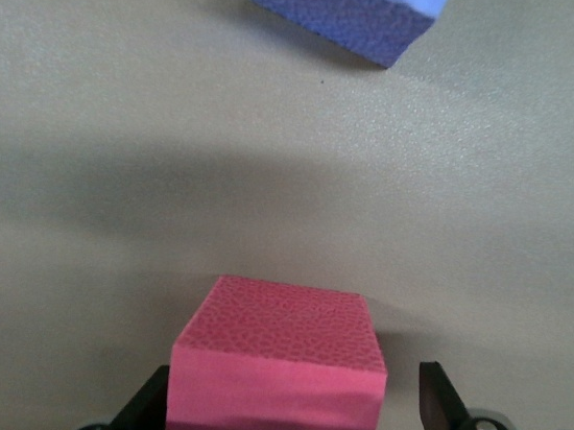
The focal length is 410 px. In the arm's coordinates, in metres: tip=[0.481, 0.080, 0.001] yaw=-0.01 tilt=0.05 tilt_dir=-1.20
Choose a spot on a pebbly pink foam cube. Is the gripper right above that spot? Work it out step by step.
Pebbly pink foam cube: at (278, 382)
Spot straight below the gripper: (301, 368)
Gap right in the image ≈ -0.003 m
Gap up in the image ≈ 0.026 m, ignoring height (the point only appears below the landing spot because of the viewpoint)
Image right, in the arm's axes = (cos(yaw), sin(yaw)) = (cos(-0.01), sin(-0.01)) = (1.000, -0.010)
Image up, in the arm's axes = (-sin(yaw), cos(yaw)) = (0.010, 1.000)
Move = gap right × image right + gap up × image up = -0.003 × (1.000, -0.010) + 0.026 × (0.010, 1.000) = (-0.003, 0.026) m
New position = tip + move = (0.481, 0.080) + (-0.003, 0.026) = (0.478, 0.106) m
Length of the move = √((-0.003)² + 0.026²) = 0.026 m
Lined up (within 0.02 m)? 0.026 ≥ 0.02, so no
